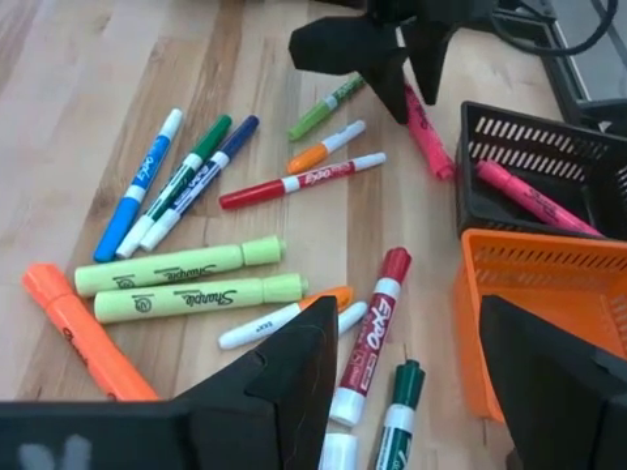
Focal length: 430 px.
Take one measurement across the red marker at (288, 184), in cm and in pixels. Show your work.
Real size ≈ 13.4 cm
Edges: (221, 203), (385, 159)
Size in the image = √((385 - 221)² + (203 - 159)²) = 170 px
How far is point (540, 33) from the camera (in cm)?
49.2
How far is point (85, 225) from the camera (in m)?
0.274
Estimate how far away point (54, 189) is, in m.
0.282
